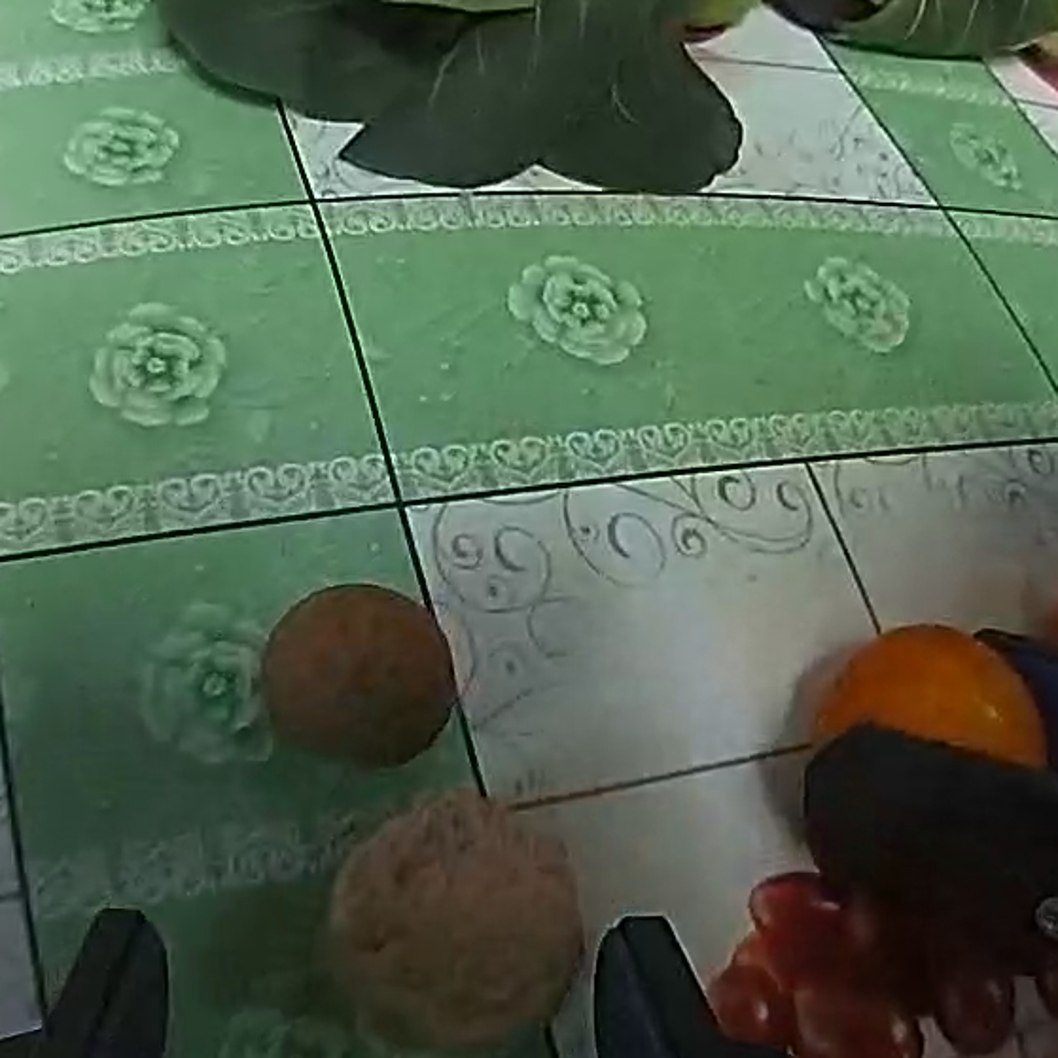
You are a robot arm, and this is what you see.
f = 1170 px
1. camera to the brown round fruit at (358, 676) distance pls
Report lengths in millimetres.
134
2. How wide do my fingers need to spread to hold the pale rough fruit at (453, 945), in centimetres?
2.9
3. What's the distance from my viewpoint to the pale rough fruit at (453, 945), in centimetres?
12.0
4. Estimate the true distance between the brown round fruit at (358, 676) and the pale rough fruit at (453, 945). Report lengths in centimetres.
3.3
